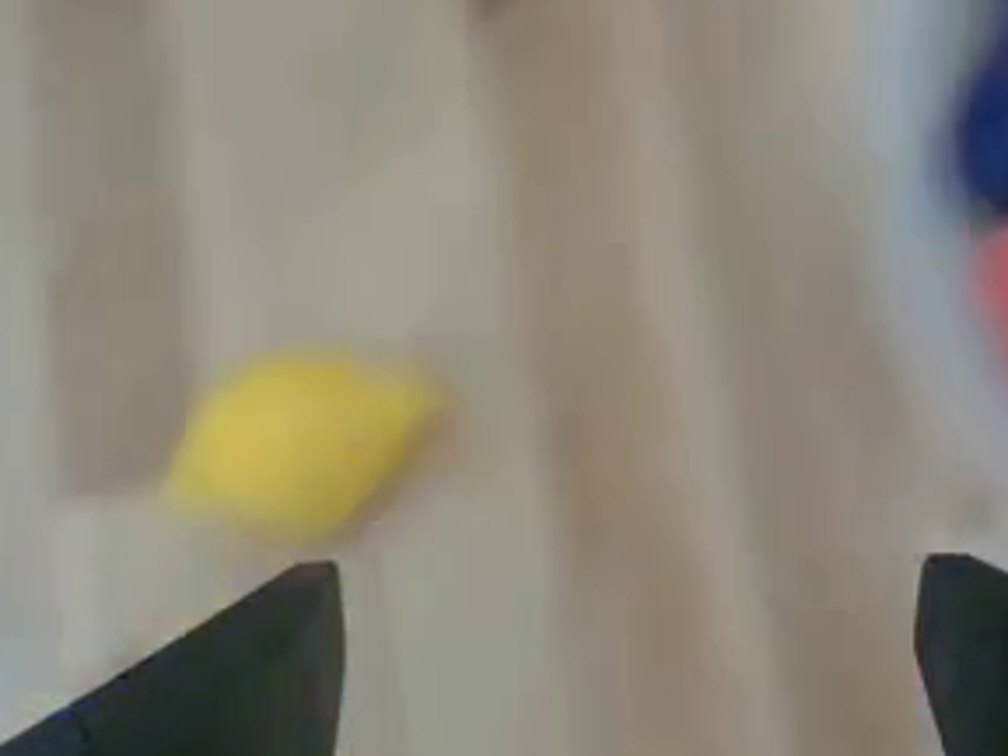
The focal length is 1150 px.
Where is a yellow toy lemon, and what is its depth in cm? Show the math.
Position in the image: (299, 435)
Edges: (198, 412), (396, 470)
Size in the image = sqrt((396 - 198)^2 + (470 - 412)^2) = 206 px
Real size: about 4.7 cm
Depth = focal length * real size / size in the image = 1150 * 4.7 / 206 = 26.2 cm
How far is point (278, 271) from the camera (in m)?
0.30
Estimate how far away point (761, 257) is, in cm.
26.9
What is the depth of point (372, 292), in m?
0.29
